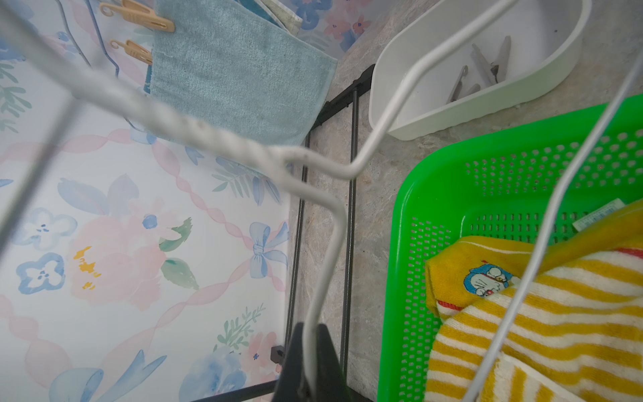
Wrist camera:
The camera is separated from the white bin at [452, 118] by 0.301 m.
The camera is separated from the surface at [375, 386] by 0.345 m.
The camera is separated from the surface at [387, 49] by 0.388 m.
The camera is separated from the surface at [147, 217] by 0.490 m.
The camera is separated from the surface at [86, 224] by 0.430 m.
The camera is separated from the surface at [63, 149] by 0.438 m.
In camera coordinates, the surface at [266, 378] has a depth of 0.542 m.
